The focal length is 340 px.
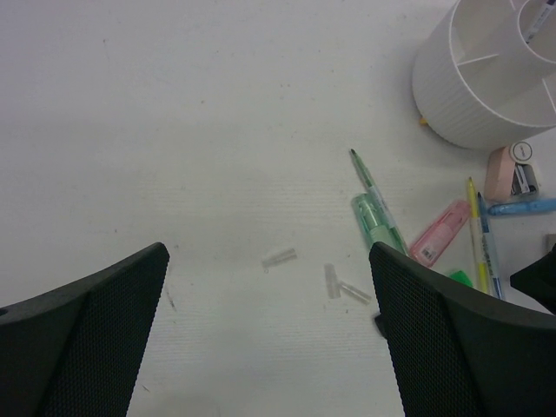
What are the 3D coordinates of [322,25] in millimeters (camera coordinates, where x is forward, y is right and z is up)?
(385, 45, 212)

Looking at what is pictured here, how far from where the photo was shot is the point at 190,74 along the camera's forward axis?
1.193 feet

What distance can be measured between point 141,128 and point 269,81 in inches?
5.74

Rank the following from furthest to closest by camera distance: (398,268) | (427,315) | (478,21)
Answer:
(478,21)
(398,268)
(427,315)

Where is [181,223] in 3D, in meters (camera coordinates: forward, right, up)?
(0.341, -0.103, -0.013)

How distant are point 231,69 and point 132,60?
0.106 meters

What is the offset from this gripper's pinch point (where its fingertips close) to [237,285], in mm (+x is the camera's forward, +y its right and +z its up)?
(189, -37, -49)

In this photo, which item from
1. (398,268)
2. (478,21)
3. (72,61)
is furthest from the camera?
(72,61)

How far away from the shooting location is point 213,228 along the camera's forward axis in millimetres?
343

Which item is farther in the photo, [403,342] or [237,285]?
[237,285]

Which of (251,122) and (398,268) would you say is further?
(251,122)

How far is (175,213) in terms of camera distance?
342 mm

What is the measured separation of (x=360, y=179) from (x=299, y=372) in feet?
0.676

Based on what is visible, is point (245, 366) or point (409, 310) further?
point (245, 366)

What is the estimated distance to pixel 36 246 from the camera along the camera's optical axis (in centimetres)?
32.6

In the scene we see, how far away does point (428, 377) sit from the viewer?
94mm

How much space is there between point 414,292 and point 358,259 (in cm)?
25.3

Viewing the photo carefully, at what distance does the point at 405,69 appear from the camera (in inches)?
15.20

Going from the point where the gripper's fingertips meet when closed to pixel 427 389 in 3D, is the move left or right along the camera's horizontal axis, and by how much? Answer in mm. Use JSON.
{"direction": "right", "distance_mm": 49}

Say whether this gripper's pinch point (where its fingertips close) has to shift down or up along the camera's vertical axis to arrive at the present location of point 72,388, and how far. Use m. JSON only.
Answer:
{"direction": "down", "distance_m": 0.020}

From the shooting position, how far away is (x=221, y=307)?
1.094 feet

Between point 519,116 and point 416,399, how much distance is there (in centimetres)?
32.2

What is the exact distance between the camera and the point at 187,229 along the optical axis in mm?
341

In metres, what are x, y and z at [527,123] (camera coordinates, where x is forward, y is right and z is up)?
(0.312, 0.228, 0.082)

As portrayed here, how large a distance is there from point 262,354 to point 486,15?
38.3 centimetres

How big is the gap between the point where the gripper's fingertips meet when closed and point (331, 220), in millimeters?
215

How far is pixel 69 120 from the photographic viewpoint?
0.345 meters
